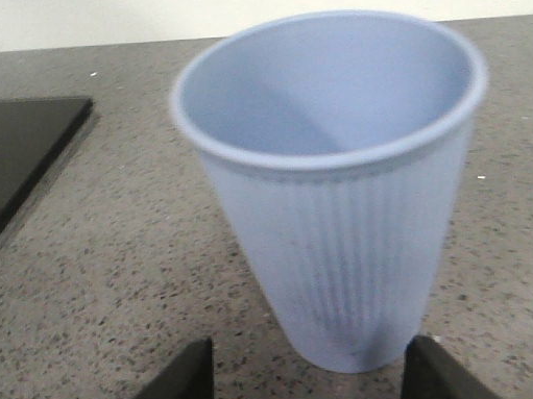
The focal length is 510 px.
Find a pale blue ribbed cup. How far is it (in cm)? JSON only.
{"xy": [325, 120], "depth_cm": 17.9}
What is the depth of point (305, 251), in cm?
13.4
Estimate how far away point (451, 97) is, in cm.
14.6
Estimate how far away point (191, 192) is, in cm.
28.5
